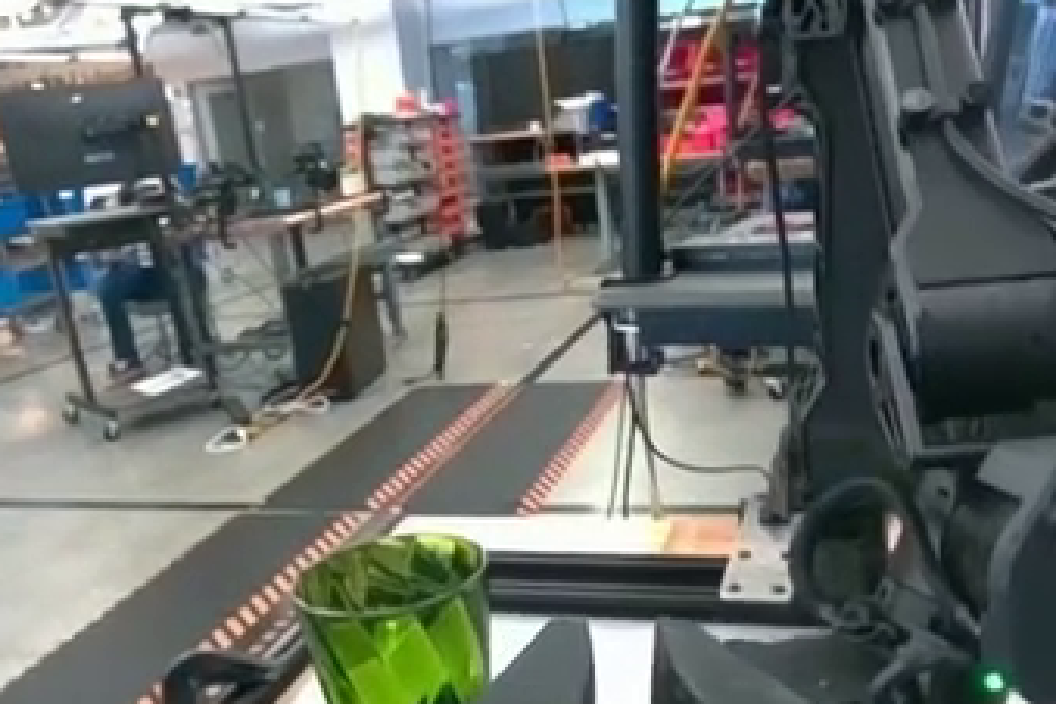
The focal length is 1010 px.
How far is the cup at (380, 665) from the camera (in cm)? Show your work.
True span ≈ 8.1 cm
Edge pixels: (322, 683), (486, 634)
Span in pixels = √((486 − 322)² + (683 − 634)²) = 171 px
Distance = focal length × true span / span in pixels = 1010 × 8.1 / 171 = 47.8 cm
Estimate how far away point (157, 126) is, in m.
4.41
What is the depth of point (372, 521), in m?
3.29
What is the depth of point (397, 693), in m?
0.47
